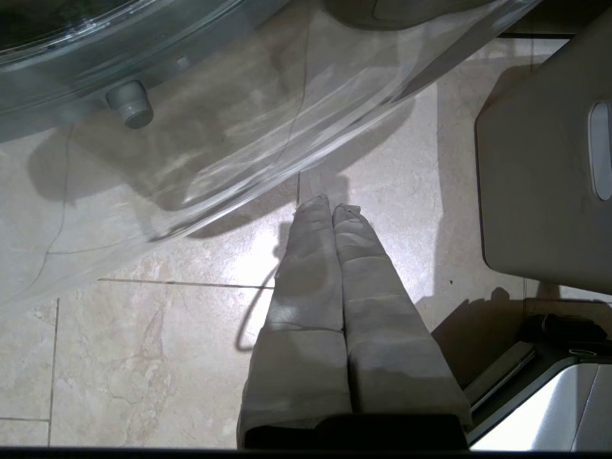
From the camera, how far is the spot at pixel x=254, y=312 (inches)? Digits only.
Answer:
23.6
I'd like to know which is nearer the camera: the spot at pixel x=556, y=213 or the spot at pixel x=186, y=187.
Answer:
spot at pixel x=556, y=213
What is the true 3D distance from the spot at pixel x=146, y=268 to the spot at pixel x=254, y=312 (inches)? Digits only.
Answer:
6.6
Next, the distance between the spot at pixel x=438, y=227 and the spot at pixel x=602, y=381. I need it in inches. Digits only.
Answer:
10.7
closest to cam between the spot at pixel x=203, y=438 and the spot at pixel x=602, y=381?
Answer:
spot at pixel x=602, y=381
